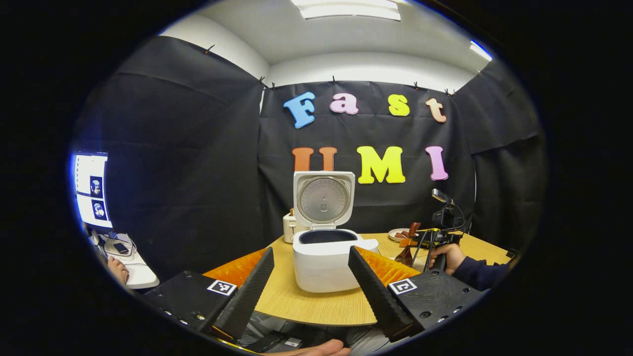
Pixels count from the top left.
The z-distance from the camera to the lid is 55 cm.
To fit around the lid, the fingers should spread 22 cm.
